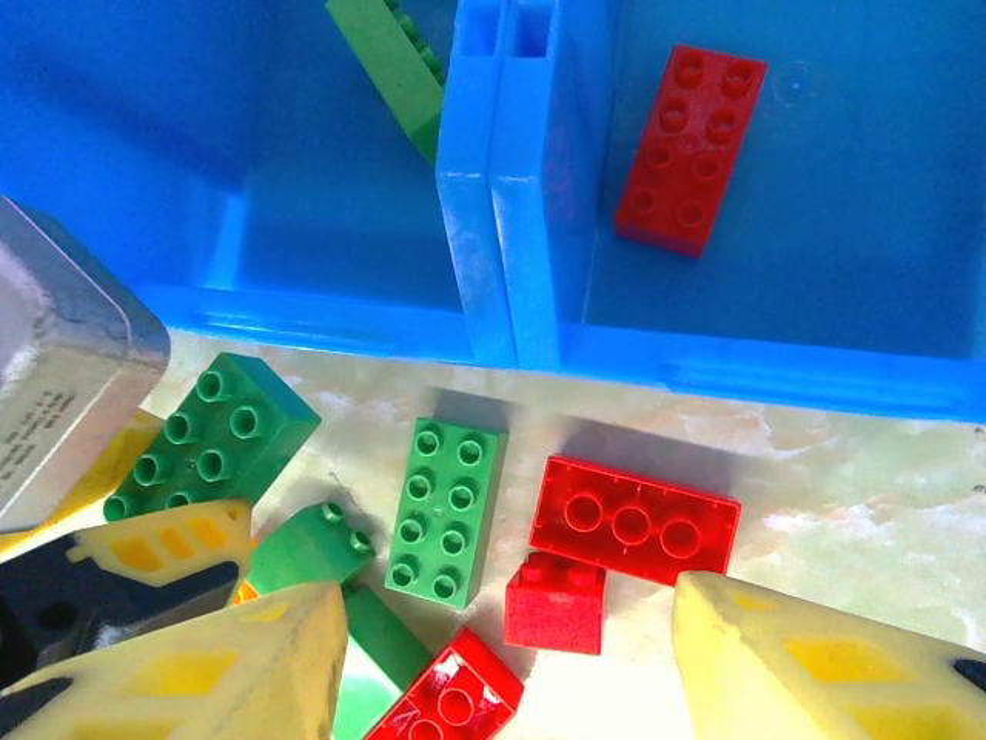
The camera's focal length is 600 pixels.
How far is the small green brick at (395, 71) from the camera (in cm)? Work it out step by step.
Physical size ≈ 2.4 cm
Edges: (374, 86), (431, 49)
Size in the image = √((431 - 374)² + (86 - 49)²) = 68 px
Depth = focal length × physical size / size in the image = 600 × 2.4 / 68 = 21.2 cm
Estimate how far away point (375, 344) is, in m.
0.19
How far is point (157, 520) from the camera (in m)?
0.14
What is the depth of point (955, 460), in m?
0.20
